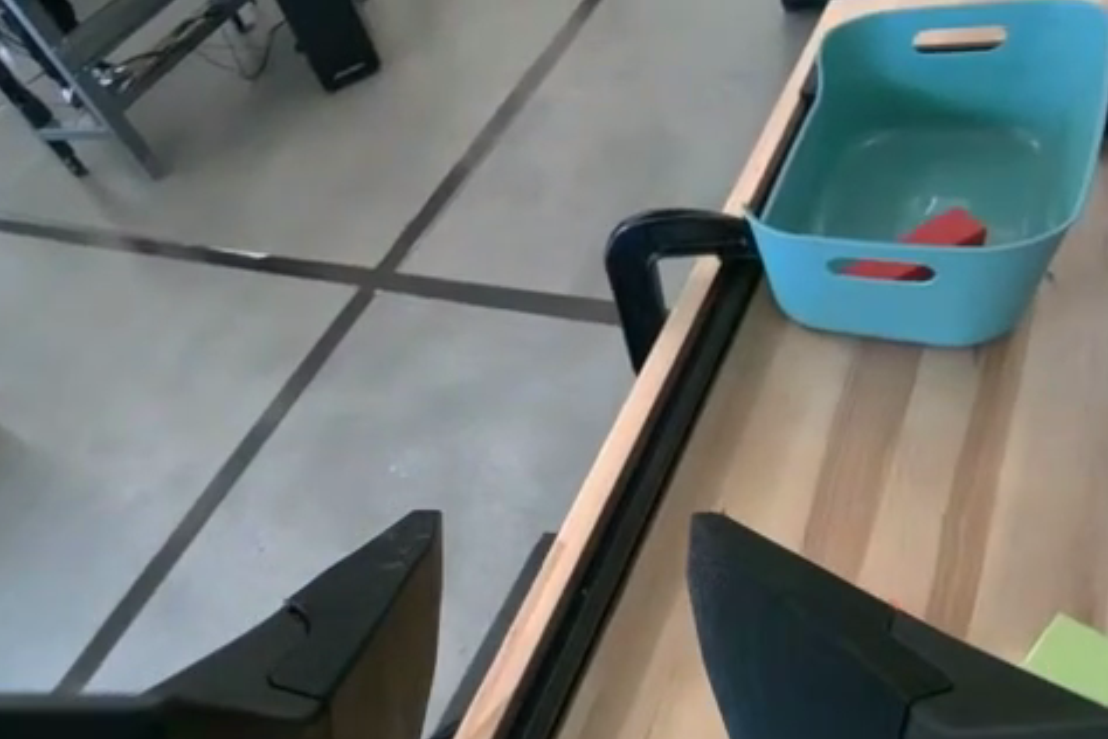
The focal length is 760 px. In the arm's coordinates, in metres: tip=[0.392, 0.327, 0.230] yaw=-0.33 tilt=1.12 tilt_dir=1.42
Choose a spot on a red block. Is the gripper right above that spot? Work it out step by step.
Red block: at (945, 228)
Spot straight below the gripper: below the picture
Gap right in the picture ≈ 0.161 m
Gap up in the picture ≈ 0.291 m
Picture right, in the arm's axes = (cos(yaw), sin(yaw)) = (cos(-0.33), sin(-0.33)) = (0.946, -0.324)
Picture up, in the arm's axes = (-sin(yaw), cos(yaw)) = (0.324, 0.946)
Move = gap right × picture right + gap up × picture up = 0.161 × (0.946, -0.324) + 0.291 × (0.324, 0.946) = (0.247, 0.223) m
Target = tip + move = (0.392, 0.327) + (0.247, 0.223) = (0.639, 0.550) m
Length of the move = √(0.247² + 0.223²) = 0.333 m
Lined up (within 0.02 m)? 0.333 ≥ 0.02, so no
